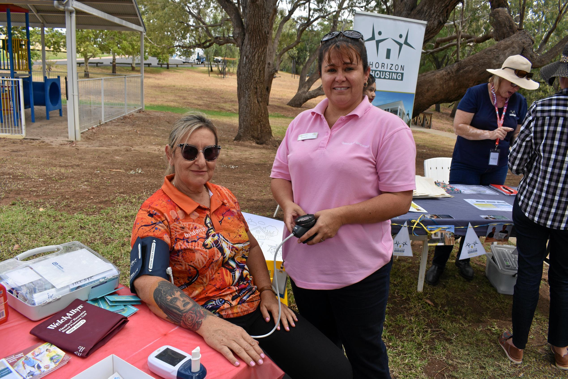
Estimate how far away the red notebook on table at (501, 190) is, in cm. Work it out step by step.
Endpoints: (489, 184), (516, 194)
Physical span ~ 29.5 cm
Apparent span = sqrt((516 - 489)**2 + (194 - 184)**2) = 29 px
Focal length ~ 410 px
Distance from the camera = focal length * physical span / apparent span = 410 * 29.5 / 29 = 417.1 cm
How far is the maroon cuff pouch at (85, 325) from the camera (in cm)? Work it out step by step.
Endpoints: (30, 333), (128, 319)
Physical span ~ 38.8 cm
Apparent span = sqrt((128 - 30)**2 + (333 - 319)**2) = 99 px
Distance from the camera = focal length * physical span / apparent span = 410 * 38.8 / 99 = 160.7 cm
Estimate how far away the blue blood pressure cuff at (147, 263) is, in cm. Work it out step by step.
Endpoints: (136, 239), (136, 292)
Physical span ~ 24.3 cm
Apparent span = 292 - 239 = 53 px
Distance from the camera = focal length * physical span / apparent span = 410 * 24.3 / 53 = 188.0 cm
